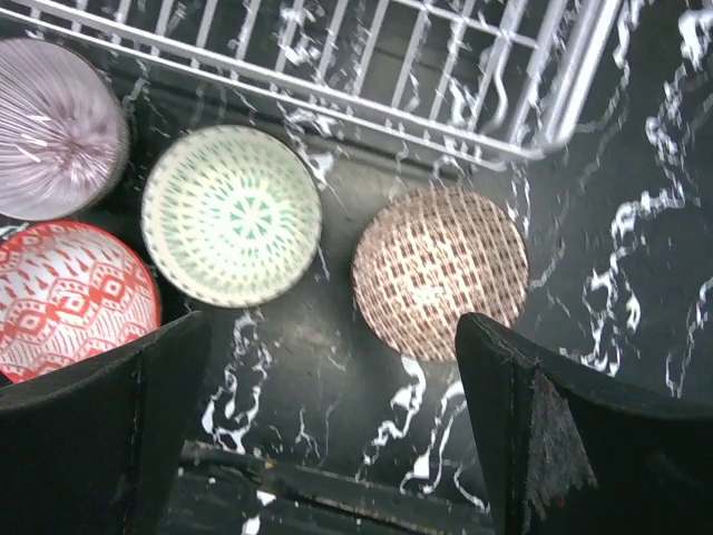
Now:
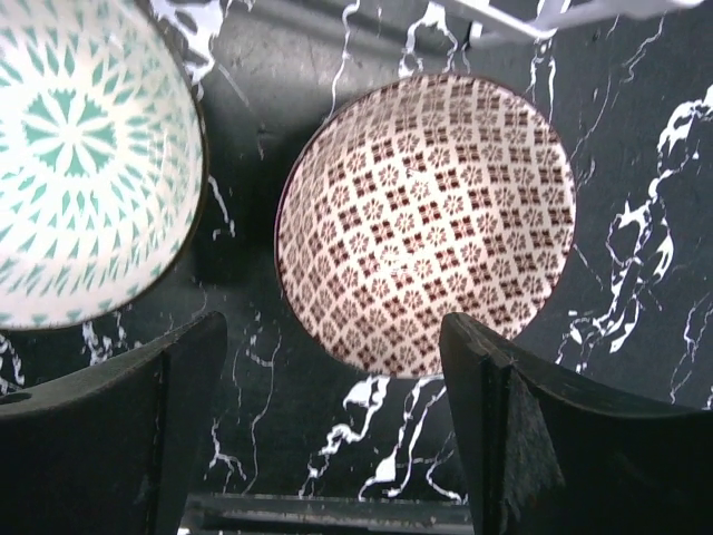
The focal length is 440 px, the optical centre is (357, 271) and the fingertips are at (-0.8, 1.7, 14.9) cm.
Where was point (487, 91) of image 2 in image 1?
[468, 196]
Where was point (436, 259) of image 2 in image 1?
[452, 299]
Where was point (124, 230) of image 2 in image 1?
[270, 268]
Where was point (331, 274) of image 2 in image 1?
[384, 301]
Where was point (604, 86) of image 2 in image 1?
[563, 194]
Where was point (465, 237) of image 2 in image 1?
[471, 285]
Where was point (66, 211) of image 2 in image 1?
[242, 257]
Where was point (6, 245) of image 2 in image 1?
[214, 271]
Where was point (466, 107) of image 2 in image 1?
[460, 206]
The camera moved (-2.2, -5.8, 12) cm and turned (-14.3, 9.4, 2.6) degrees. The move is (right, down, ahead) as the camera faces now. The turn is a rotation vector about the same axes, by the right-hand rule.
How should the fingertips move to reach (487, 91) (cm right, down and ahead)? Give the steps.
Match in image 1: (468, 196)
Lens distortion: small
Without the rotation = (468, 196) rotated by (14.3, -9.4, -2.6) degrees = (393, 75)
Shift in x = 393 - 487 = -94 px
Pixels from centre = 393 - 357 = 36 px
Depth = (focal length * move right - pixels from centre * move ahead) / shift = (440 * (-2.2) - 36 * 12) / (-94) = (-968 - 432) / (-94) = -1400 / (-94) = 14.9 cm
Right of the camera = (x - centre x) * depth / focal length = (487 - 357) * 14.9 / 440 = 4.4 cm
Down from the camera = (y - centre y) * depth / focal length = (91 - 271) * 14.9 / 440 = -6.1 cm
Offset = (right, down, depth) - fingertips = (4.4, -6.1, 14.9) - (-0.8, 1.7, 14.9) = (5.2, -7.8, 0.0) cm
Between the fingers? no
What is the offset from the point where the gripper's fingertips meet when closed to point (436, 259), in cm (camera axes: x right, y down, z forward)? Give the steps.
Match in image 1: (452, 299)
Lens distortion: small
Without the rotation = (452, 299) rotated by (14.3, -9.4, -2.6) degrees = (378, 186)
Shift in y = 186 - 259 = -73 px
Pixels from centre = 186 - 271 = -85 px
Depth = (focal length * move down - pixels from centre * move ahead) / shift = (440 * (-5.8) - (-85) * 12) / (-73) = (-2552 - (-1020)) / (-73) = -1532 / (-73) = 21.0 cm
Right of the camera = (x - centre x) * depth / focal length = (436 - 357) * 21.0 / 440 = 3.8 cm
Down from the camera = (y - centre y) * depth / focal length = (259 - 271) * 21.0 / 440 = -0.6 cm
Offset = (right, down, depth) - fingertips = (3.8, -0.6, 21.0) - (-0.8, 1.7, 14.9) = (4.6, -2.3, 6.1) cm
Between the fingers? no
